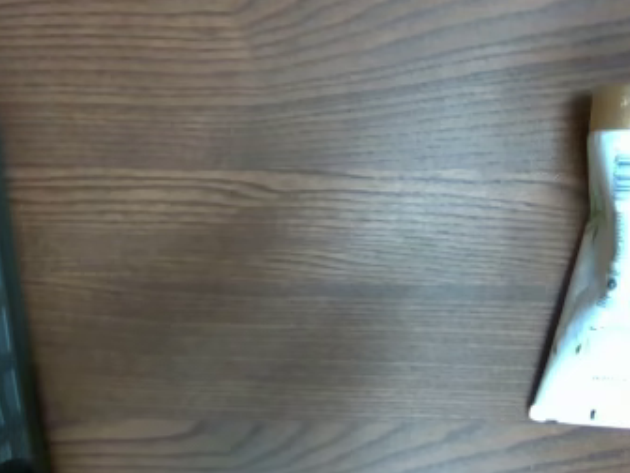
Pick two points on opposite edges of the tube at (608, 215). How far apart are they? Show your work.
True size ~ 20.5 cm
Edge pixels: (589, 426), (621, 85)
Size in the image = sqrt((621 - 589)**2 + (426 - 85)**2) = 342 px
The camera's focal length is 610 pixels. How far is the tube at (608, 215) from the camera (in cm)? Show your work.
Distance = focal length * true size / size in the image = 610 * 20.5 / 342 = 36.6 cm
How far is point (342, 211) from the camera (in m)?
0.390
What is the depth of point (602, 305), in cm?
36.0
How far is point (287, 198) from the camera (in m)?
0.389
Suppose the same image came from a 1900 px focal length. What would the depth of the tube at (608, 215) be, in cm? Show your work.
Distance = focal length * true size / size in the image = 1900 * 20.5 / 342 = 113.9 cm
